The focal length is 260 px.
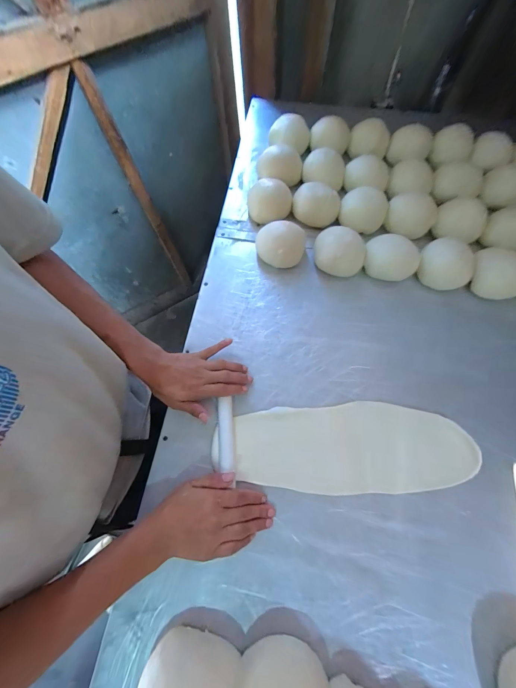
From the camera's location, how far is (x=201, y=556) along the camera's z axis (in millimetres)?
307

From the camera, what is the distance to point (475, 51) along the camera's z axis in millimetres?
601

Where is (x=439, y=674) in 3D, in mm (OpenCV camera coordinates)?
(209, 381, 301)

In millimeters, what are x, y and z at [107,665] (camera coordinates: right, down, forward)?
(-181, 386, 313)

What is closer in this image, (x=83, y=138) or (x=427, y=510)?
(x=427, y=510)

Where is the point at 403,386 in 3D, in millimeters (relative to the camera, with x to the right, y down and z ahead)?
(235, 68, 421)

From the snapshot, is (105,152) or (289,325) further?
(105,152)

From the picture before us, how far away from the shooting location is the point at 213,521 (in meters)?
0.32

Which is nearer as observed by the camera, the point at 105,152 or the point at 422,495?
the point at 422,495

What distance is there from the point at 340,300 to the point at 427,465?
0.958ft

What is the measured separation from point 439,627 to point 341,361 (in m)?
0.35

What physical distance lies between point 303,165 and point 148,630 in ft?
2.65

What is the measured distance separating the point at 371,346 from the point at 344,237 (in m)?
0.20

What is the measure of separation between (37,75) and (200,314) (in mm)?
653

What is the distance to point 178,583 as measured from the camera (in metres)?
0.34

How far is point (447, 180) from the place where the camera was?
53.8 cm

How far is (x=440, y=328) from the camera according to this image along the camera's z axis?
445 mm

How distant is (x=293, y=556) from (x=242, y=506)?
0.10 metres

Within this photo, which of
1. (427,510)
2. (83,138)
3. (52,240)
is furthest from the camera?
(83,138)

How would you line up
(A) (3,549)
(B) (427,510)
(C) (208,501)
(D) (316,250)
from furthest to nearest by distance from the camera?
(D) (316,250) → (B) (427,510) → (C) (208,501) → (A) (3,549)

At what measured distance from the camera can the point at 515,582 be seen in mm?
328

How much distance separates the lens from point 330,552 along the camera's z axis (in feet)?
1.14

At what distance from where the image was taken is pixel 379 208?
0.49 meters
